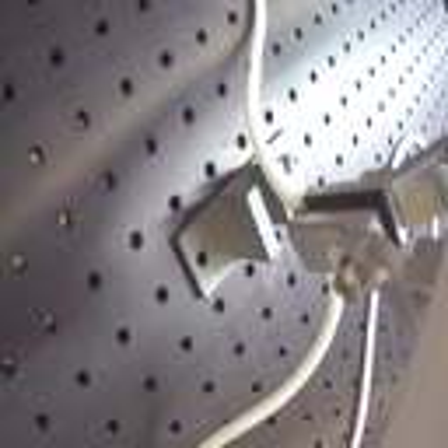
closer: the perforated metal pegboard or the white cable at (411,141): the perforated metal pegboard
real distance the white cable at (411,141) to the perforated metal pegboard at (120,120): 27.7cm
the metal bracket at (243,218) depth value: 18.6cm
